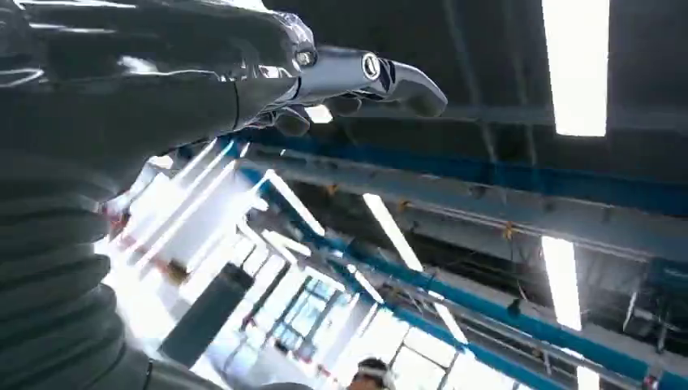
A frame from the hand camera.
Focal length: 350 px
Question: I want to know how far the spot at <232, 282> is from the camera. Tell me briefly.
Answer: Approximately 68.3 centimeters.

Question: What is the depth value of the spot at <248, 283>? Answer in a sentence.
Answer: The camera is 69.4 centimeters from the spot at <248, 283>.

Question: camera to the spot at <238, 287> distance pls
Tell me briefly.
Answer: 68.9 centimeters.

